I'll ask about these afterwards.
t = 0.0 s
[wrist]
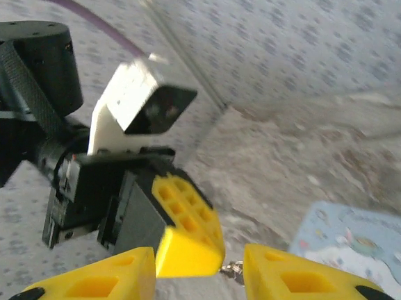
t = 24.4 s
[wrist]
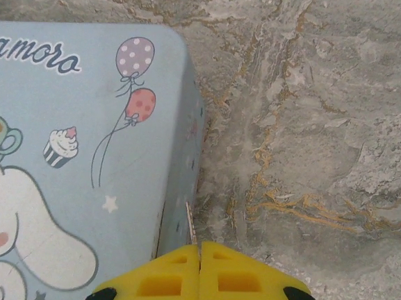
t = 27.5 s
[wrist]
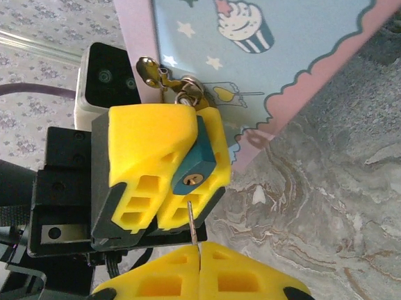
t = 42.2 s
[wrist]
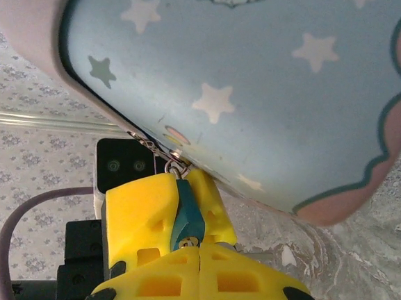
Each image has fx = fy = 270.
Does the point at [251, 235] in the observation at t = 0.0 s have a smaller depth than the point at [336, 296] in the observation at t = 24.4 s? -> No.
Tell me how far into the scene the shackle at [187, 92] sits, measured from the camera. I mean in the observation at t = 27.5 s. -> Approximately 0.108 m.
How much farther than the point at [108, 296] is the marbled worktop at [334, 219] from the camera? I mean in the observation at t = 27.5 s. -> Approximately 0.104 m.
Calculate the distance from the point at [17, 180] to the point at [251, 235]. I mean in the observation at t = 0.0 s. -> Approximately 0.567 m.
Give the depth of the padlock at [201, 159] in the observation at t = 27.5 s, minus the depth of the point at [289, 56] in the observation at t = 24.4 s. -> -0.097 m.
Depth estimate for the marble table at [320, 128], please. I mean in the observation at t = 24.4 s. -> Approximately 0.176 m.
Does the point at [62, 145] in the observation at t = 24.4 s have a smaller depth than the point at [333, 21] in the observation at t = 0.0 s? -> Yes.
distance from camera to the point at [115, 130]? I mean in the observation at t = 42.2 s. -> Approximately 0.867 m.
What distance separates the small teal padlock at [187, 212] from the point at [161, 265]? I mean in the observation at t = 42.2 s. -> Approximately 0.027 m.
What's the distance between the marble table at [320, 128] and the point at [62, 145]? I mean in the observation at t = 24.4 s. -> Approximately 0.150 m.
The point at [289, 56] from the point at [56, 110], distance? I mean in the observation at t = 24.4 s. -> Approximately 0.150 m.
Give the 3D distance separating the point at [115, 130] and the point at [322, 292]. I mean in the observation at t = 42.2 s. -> Approximately 0.781 m.
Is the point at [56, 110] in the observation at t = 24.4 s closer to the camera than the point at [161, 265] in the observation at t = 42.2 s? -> No.
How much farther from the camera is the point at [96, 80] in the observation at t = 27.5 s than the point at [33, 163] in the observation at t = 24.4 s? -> 0.049 m.
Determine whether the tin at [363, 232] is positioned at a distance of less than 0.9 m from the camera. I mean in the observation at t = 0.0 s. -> Yes.
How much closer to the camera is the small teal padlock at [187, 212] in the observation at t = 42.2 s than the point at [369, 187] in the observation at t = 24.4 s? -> 0.066 m.
